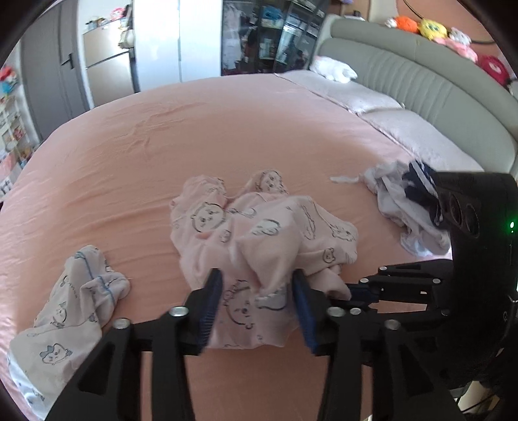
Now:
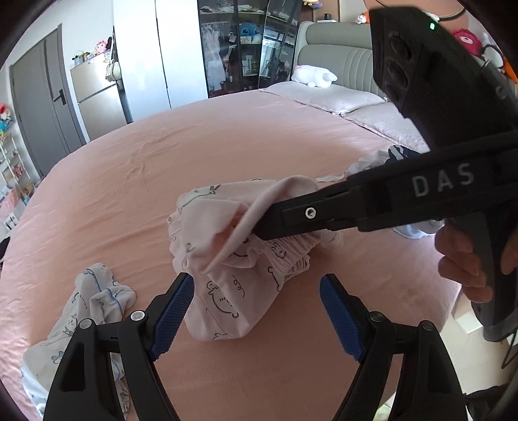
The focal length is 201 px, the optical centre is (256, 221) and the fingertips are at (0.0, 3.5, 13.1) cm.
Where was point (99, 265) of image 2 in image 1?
[92, 248]
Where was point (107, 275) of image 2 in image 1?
[100, 260]
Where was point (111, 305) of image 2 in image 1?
[103, 295]
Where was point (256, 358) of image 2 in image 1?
[255, 366]
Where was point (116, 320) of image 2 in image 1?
[108, 311]
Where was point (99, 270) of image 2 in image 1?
[91, 253]
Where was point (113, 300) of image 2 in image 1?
[105, 290]
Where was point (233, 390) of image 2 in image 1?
[230, 397]
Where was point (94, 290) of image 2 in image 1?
[85, 276]
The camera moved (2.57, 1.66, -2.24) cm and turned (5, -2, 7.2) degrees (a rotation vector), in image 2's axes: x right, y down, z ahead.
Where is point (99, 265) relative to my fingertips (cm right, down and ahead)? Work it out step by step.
Same point in image 1: (92, 248)
Lens distortion: large, but it mostly cancels out here
Corrected for the turn = (92, 248) rotated by (-5, 2, -7.2) degrees = (106, 285)
Disparity in y = 285 - 265 = 20 px
Pixels from centre = 285 - 221 = 64 px
Depth = (focal length · move down - pixels from centre · move ahead) / disparity = (201 · 1.66 - 64 · (-2.24)) / 20 = (333.66 - (-143.36)) / 20 = 477.02 / 20 = 23.9 cm
Right of the camera ≈ -24.7 cm
Down from the camera ≈ 6.9 cm
From the fingertips = (right, down, depth) - fingertips = (-24.7, 6.9, 23.9) - (0.0, 3.5, 13.1) = (-24.7, 3.4, 10.8) cm
Between the fingers? no
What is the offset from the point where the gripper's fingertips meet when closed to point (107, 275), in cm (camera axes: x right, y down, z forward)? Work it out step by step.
Same point in image 1: (100, 260)
Lens distortion: large, but it mostly cancels out here
Corrected for the turn = (100, 260) rotated by (-5, 2, -7.2) degrees = (114, 296)
Disparity in y = 296 - 275 = 21 px
Pixels from centre = 296 - 221 = 75 px
Depth = (focal length · move down - pixels from centre · move ahead) / disparity = (201 · 1.66 - 75 · (-2.24)) / 21 = (333.66 - (-168)) / 21 = 501.66 / 21 = 23.9 cm
Right of the camera ≈ -23.0 cm
Down from the camera ≈ 8.4 cm
From the fingertips = (right, down, depth) - fingertips = (-23.0, 8.4, 23.9) - (0.0, 3.5, 13.1) = (-23.0, 4.9, 10.8) cm
Between the fingers? no
